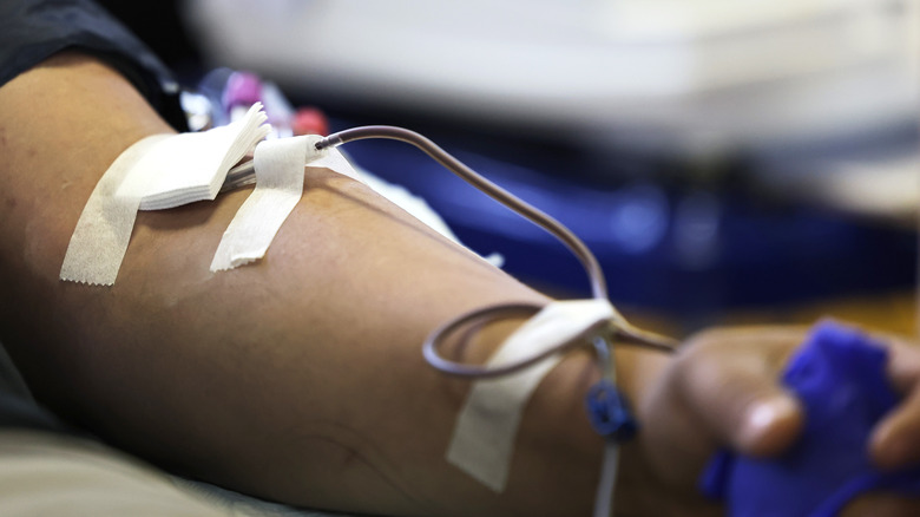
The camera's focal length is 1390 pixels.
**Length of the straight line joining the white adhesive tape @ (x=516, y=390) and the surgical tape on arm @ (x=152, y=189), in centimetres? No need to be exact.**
Around 15 centimetres, point to point.

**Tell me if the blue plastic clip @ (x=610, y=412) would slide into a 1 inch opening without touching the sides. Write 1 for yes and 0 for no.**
1

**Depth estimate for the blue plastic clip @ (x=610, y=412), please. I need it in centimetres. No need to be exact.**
48 centimetres.

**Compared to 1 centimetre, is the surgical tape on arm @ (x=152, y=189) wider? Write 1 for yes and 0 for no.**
1

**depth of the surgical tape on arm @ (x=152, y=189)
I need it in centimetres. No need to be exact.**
Its depth is about 52 centimetres.

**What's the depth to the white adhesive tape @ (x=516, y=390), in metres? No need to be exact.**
Around 0.49 metres.

